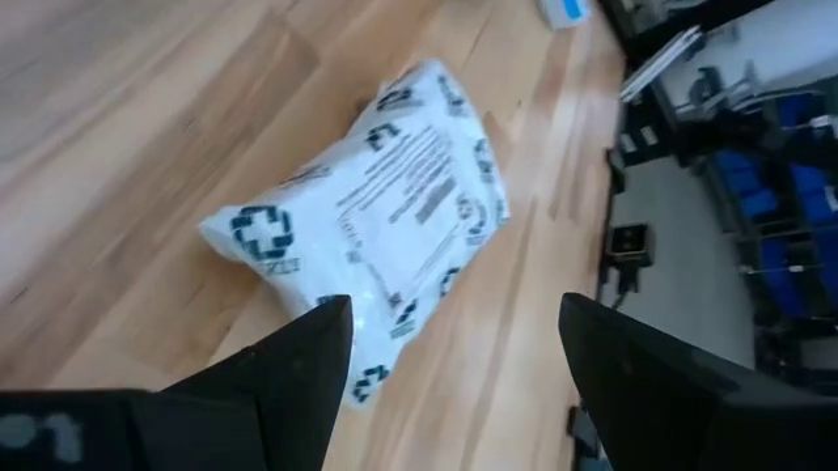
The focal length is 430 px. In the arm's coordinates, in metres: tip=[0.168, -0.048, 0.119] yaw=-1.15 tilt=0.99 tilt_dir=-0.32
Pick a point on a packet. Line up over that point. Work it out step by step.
Packet: pixel (367, 223)
Where the gripper would land: (242, 342)
Offset right in the image: about 0.029 m
Offset up in the image: about 0.053 m
Image right, in the arm's axes = (cos(yaw), sin(yaw)) = (cos(-1.15), sin(-1.15)) = (0.408, -0.913)
Image up, in the arm's axes = (-sin(yaw), cos(yaw)) = (0.913, 0.408)
Move = offset right * image right + offset up * image up = 0.029 * (0.408, -0.913) + 0.053 * (0.913, 0.408) = (0.060, -0.005) m
New position = tip + move = (0.168, -0.048) + (0.060, -0.005) = (0.228, -0.053) m
Distance to move = sqrt(0.060^2 + (-0.005)^2) = 0.060 m
Already lined up (within 0.02 m)? 0.060 >= 0.02, so no
